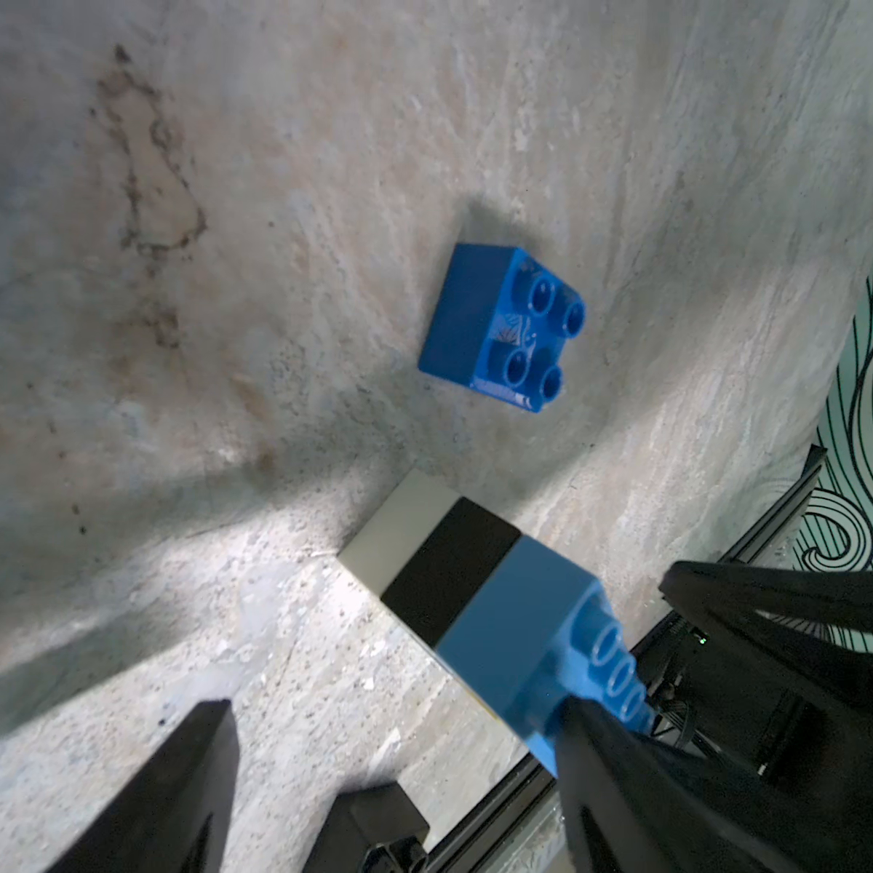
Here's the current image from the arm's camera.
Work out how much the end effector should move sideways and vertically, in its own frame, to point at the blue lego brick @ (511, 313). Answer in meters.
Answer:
0.028 meters right / 0.061 meters up
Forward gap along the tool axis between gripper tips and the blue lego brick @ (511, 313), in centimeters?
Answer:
About 5.5 centimeters
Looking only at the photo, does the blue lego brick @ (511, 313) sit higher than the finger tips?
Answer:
Yes
